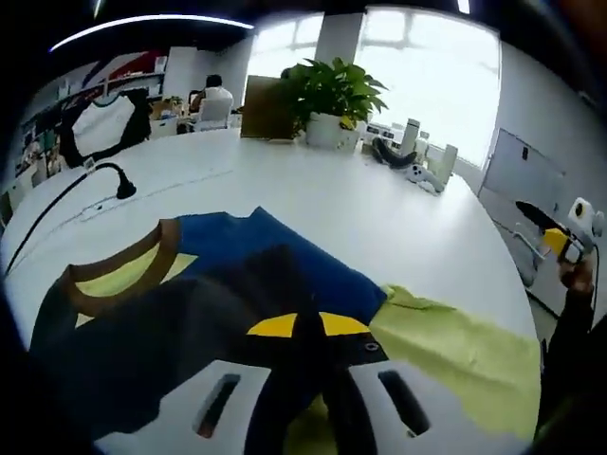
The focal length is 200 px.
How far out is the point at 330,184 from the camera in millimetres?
360

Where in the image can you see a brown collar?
[118,270]

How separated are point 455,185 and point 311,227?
931 millimetres

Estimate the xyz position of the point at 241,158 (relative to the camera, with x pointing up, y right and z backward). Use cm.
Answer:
(15.2, -15.8, -42.0)

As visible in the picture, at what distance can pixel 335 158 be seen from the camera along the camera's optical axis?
563 mm

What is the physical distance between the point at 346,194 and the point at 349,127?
17.35 inches

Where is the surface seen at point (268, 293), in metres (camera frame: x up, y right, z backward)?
(-0.047, -0.028, -0.130)

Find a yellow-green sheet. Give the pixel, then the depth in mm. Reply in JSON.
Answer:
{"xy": [455, 347], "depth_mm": 105}

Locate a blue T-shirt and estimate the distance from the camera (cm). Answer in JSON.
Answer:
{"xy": [285, 261], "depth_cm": 15.4}

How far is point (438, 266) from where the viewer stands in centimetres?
20.1

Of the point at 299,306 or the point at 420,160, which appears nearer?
the point at 299,306

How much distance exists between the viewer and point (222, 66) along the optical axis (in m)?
3.312

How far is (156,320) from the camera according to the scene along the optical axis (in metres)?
0.089

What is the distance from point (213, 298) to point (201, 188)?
20.6 cm

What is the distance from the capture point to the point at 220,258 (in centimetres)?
15.0

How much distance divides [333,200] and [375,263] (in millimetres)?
137

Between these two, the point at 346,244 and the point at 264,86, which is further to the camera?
the point at 264,86

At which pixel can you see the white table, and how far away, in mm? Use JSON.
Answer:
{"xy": [313, 204], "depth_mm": 277}

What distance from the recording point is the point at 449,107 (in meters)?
1.423

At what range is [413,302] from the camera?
141 mm

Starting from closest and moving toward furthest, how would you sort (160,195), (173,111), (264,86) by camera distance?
1. (160,195)
2. (264,86)
3. (173,111)
